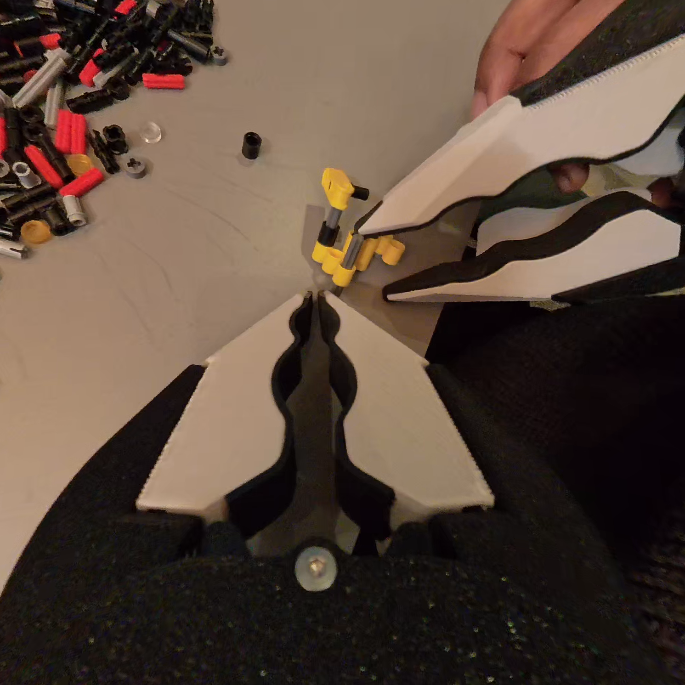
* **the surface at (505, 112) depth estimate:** 11.1 centimetres
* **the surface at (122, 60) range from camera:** 13.8 centimetres
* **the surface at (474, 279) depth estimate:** 14.7 centimetres
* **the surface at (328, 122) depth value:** 17.4 centimetres
